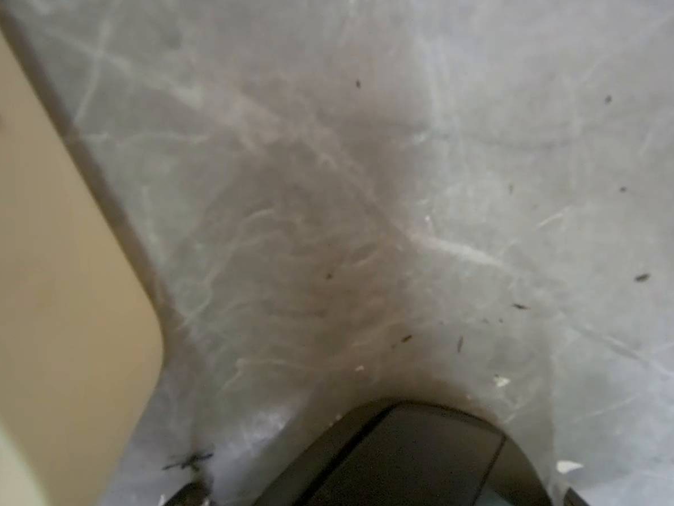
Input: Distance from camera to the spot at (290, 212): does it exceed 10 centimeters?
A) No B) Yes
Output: A) No
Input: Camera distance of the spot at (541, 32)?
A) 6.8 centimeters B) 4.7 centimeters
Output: A) 6.8 centimeters
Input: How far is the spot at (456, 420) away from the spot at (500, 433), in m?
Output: 0.012 meters
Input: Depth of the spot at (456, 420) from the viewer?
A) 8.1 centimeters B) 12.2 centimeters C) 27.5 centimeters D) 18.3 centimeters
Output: A) 8.1 centimeters
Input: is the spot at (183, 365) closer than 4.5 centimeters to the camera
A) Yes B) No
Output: B) No
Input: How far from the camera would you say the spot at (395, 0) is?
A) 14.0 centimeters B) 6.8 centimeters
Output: B) 6.8 centimeters
